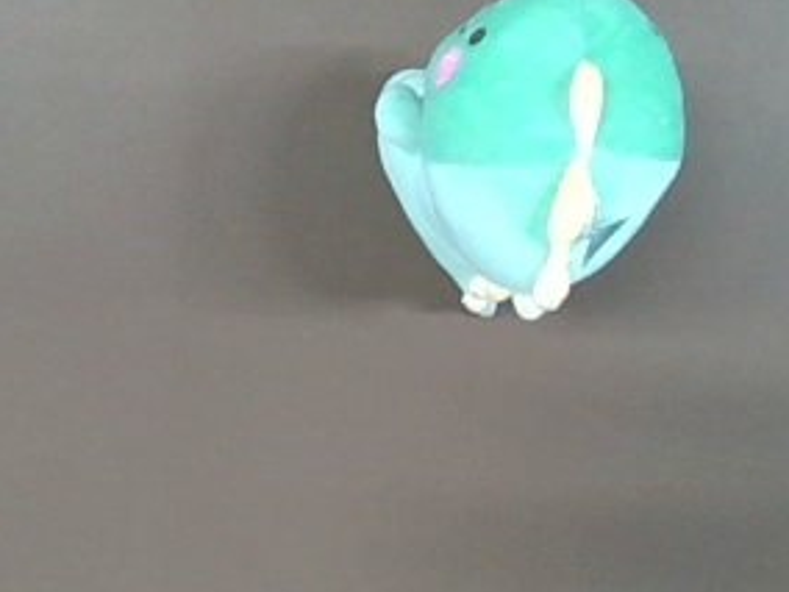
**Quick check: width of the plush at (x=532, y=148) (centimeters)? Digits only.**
10.8

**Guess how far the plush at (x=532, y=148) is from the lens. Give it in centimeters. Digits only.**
40.0

